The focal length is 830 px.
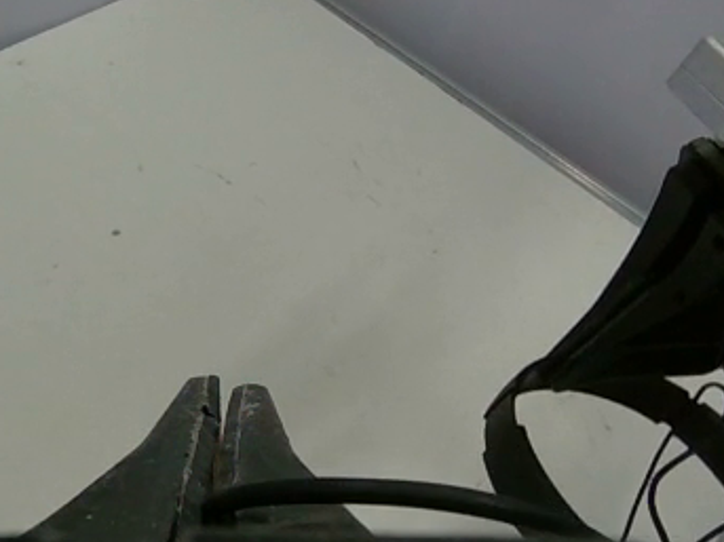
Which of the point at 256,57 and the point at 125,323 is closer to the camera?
the point at 125,323

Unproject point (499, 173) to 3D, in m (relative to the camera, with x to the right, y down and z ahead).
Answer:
(0.127, -0.091, 0.810)

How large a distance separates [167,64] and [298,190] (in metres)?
0.183

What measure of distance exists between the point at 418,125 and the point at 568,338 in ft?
1.434

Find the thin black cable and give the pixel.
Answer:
[412, 494]

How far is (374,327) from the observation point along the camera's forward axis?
64.8 centimetres

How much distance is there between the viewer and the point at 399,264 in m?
0.699

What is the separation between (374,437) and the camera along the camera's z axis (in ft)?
1.926

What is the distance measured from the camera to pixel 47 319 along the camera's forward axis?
56.1 centimetres

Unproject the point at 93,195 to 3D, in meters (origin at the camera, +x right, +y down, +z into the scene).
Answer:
(-0.213, -0.060, 0.641)

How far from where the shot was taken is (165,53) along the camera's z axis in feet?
2.532

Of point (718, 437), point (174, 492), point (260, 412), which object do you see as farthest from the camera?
point (718, 437)

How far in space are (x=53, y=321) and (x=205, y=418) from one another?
0.483 m

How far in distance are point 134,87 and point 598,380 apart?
49.5 centimetres

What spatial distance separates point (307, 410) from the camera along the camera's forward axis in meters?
0.583

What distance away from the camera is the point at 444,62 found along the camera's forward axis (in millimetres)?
928

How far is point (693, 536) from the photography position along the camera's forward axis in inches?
24.47

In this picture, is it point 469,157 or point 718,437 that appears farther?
point 469,157
